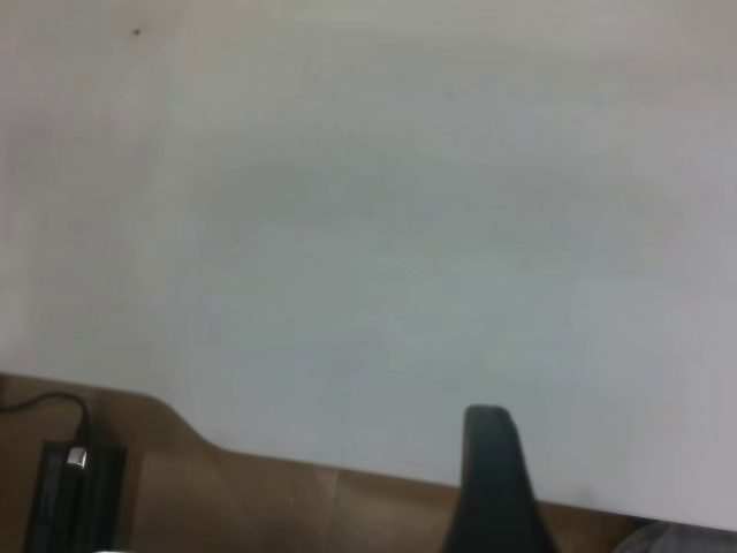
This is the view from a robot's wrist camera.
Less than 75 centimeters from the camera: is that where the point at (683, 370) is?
yes
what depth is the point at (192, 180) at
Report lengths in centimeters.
roughly 45.5 centimeters
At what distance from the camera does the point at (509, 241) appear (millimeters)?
roughly 429 millimeters
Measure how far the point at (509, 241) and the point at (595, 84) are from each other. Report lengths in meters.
roughly 0.121 meters
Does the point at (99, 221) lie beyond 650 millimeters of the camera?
no
